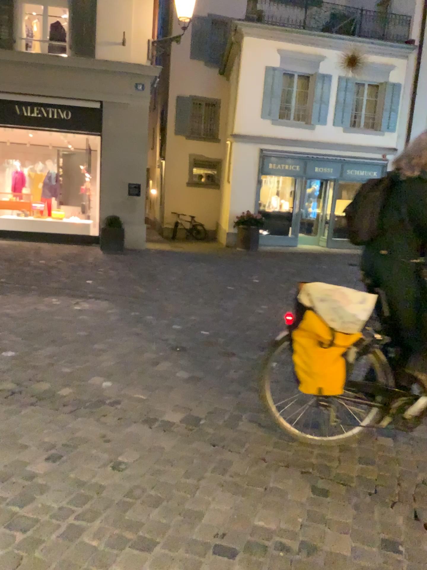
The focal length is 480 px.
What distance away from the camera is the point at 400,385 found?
257cm

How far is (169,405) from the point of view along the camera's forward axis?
2998mm

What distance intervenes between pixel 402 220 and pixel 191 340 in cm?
244

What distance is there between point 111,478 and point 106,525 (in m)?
0.32

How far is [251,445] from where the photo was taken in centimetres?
259

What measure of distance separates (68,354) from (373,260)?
246 cm

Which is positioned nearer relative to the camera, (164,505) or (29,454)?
(164,505)

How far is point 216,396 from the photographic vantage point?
10.4 feet

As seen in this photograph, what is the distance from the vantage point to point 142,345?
13.3ft

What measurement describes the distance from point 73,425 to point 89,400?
1.07 feet

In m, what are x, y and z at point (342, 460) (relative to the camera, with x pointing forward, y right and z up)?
(2.48, 0.68, -0.95)

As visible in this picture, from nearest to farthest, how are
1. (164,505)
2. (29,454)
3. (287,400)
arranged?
(164,505)
(29,454)
(287,400)

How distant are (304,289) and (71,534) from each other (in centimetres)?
140

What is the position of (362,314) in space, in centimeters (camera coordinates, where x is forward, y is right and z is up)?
(202, 64, -15)

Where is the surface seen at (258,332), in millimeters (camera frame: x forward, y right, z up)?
(4652, 444, -519)

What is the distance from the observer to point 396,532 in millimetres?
1979

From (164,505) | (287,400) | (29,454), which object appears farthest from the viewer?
(287,400)

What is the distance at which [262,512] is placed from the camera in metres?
2.03

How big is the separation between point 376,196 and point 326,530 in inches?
60.1

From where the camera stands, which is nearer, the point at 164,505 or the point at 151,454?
the point at 164,505

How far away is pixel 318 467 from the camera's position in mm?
2404

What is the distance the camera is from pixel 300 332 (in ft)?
7.54
